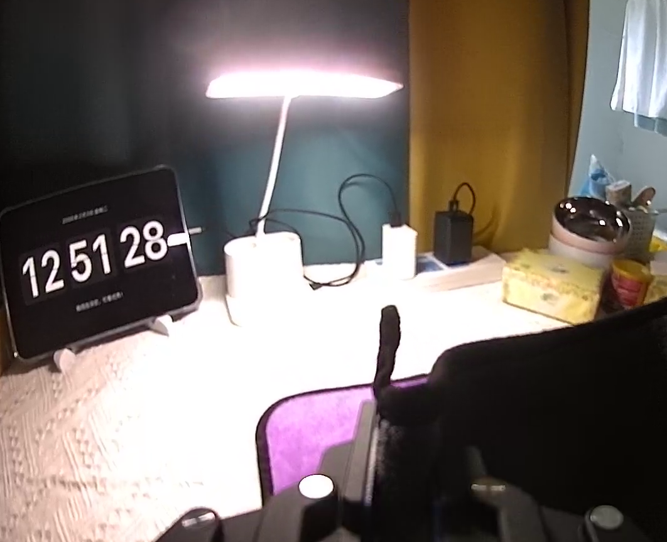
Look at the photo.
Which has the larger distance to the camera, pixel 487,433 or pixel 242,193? pixel 242,193
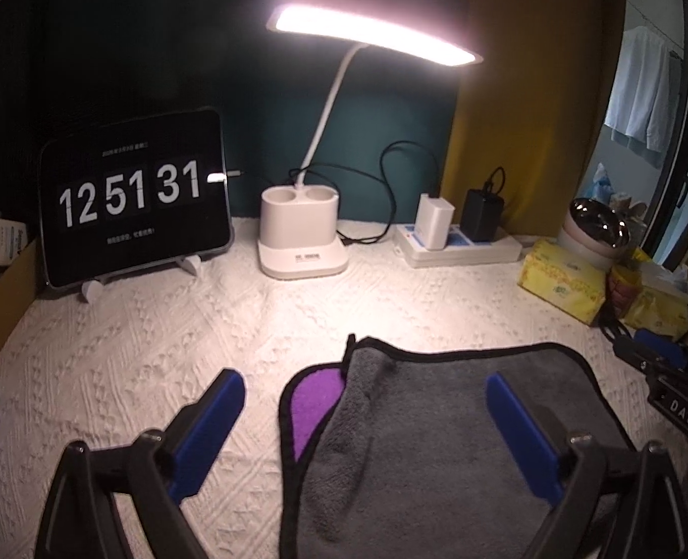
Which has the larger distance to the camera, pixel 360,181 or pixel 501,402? pixel 360,181
